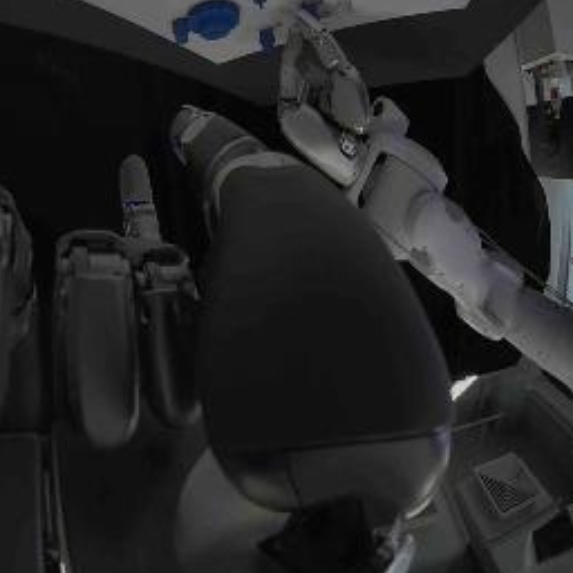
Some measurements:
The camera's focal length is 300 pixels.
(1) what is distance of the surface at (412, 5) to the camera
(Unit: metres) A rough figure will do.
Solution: Around 0.30 metres
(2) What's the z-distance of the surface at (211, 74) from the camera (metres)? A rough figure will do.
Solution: Around 0.48 metres
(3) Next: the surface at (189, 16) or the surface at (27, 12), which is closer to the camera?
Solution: The surface at (27, 12)
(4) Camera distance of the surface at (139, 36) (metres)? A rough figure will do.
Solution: Around 0.28 metres
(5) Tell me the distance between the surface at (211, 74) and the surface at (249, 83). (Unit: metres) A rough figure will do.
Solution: Around 0.11 metres
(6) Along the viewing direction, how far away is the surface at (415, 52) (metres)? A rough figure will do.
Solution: Around 0.48 metres
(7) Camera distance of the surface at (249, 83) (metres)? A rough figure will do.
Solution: Around 0.56 metres
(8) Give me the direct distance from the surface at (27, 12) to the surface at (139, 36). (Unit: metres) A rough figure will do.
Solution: Around 0.15 metres
